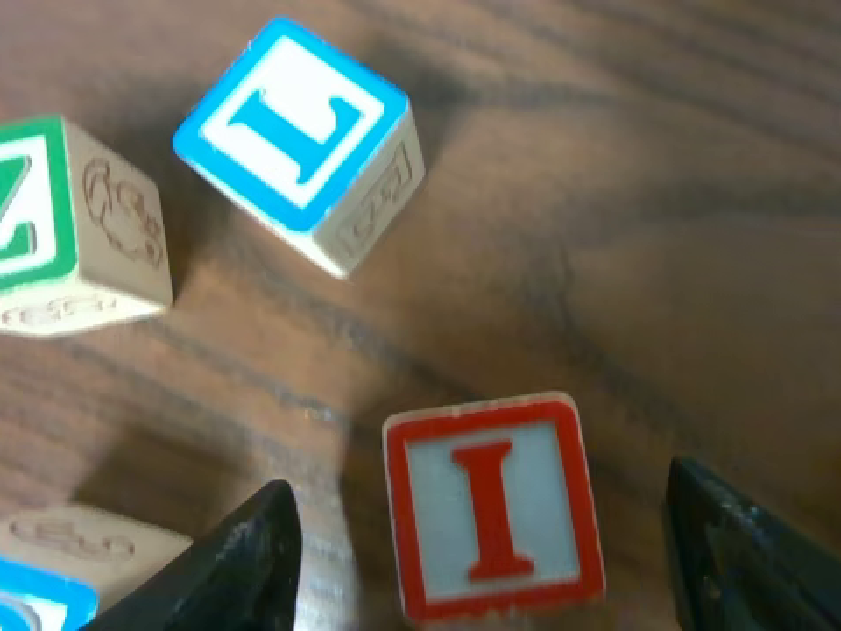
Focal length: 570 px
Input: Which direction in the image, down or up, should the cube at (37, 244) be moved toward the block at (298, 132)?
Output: up
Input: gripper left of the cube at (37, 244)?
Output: No
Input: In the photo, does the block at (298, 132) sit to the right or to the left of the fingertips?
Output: left
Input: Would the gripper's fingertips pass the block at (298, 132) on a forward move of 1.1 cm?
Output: No
